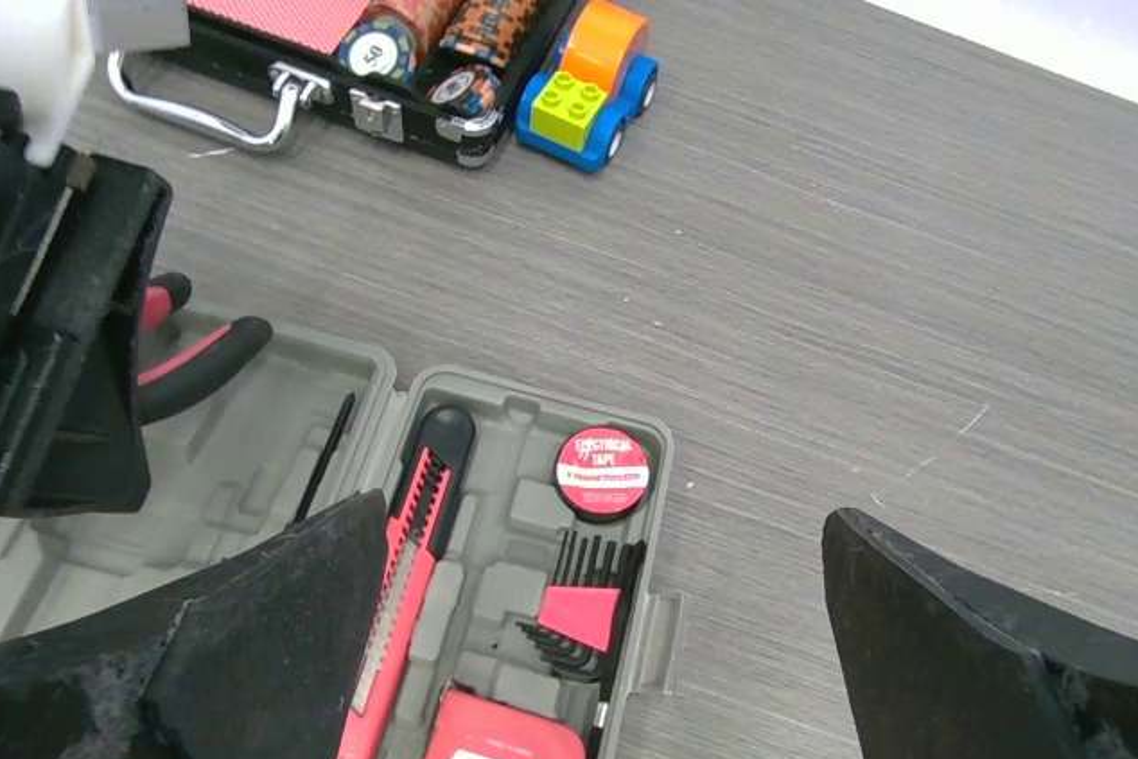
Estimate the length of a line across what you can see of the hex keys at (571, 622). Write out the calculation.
True size ≈ 6.1 cm
Edges: (556, 676), (597, 534)
Size in pixels = sqrt((597 - 556)^2 + (676 - 534)^2) = 148 px
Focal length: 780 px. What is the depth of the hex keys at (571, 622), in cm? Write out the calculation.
Depth = focal length * true size / size in pixels = 780 * 6.1 / 148 = 32.1 cm
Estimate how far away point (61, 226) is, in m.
0.206
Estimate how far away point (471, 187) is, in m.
0.430
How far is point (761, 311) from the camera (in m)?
0.425
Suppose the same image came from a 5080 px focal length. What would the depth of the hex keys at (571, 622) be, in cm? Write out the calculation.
Depth = focal length * true size / size in pixels = 5080 * 6.1 / 148 = 209.4 cm
